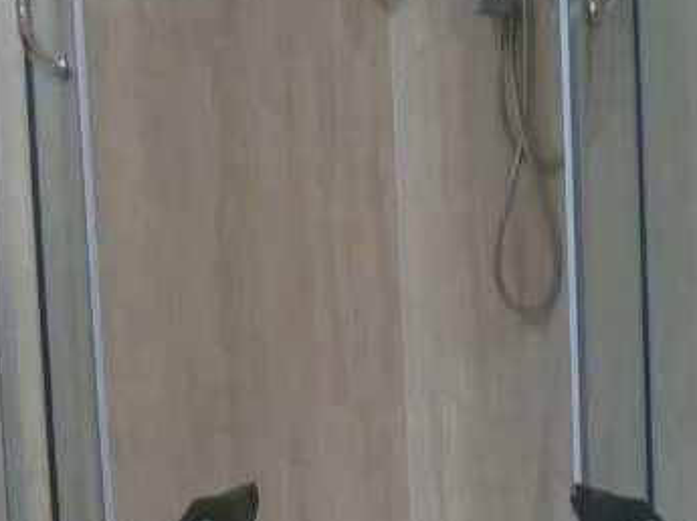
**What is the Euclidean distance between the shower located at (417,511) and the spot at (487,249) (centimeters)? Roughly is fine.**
I get 50 cm.

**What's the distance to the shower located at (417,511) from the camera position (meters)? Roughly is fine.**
About 1.51 m from the camera.

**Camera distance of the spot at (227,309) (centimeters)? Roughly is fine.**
Maybe 132 cm.

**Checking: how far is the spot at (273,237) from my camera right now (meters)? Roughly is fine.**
I'd estimate 1.38 m.

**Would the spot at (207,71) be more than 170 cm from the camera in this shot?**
no

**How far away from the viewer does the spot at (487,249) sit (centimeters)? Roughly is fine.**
About 133 cm.

